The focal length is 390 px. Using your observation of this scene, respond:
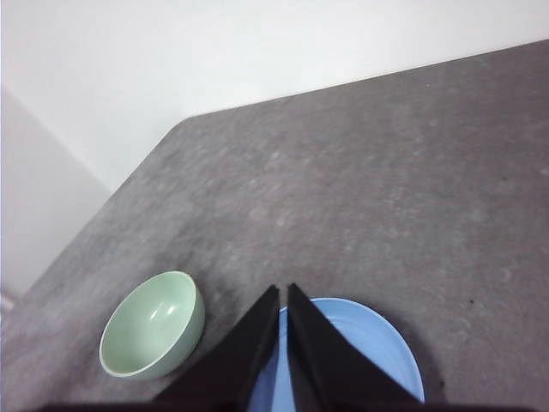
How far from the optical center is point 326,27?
2.336 ft

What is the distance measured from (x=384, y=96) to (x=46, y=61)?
0.962 metres

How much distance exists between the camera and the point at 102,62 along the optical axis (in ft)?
3.303

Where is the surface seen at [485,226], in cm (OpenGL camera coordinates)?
(21.5, -2.3, -41.0)

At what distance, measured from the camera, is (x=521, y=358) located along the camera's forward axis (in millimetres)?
311

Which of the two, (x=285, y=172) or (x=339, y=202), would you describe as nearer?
(x=339, y=202)

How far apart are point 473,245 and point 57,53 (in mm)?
1123

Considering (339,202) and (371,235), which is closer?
(371,235)

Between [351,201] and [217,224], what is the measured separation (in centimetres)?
23.2

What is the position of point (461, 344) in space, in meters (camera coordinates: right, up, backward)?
(0.157, -0.122, -0.339)

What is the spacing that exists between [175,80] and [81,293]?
1.808 feet

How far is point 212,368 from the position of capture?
7.6cm

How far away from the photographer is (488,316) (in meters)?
0.346

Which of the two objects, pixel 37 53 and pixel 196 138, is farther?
pixel 37 53

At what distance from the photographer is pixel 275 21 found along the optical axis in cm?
74.5

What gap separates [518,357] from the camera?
12.31 inches

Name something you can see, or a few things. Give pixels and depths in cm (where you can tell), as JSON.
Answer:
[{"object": "plate", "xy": [359, 348]}, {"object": "bowl", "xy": [153, 325], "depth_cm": 53.0}]

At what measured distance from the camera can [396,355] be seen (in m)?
0.346
